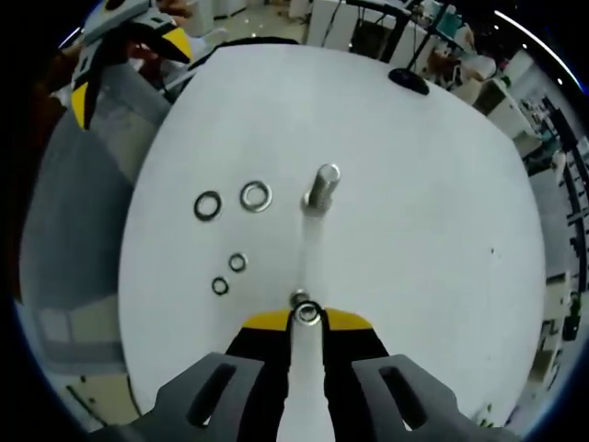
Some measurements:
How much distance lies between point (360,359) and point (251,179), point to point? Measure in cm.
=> Around 20.2 cm.
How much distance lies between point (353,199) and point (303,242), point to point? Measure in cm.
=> Around 7.8 cm.
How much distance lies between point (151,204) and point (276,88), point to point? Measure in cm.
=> Around 25.8 cm.
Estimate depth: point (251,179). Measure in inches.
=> Close to 8.4 in.
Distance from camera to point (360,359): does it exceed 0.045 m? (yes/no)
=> yes
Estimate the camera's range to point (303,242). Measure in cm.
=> Depth: 20.0 cm.
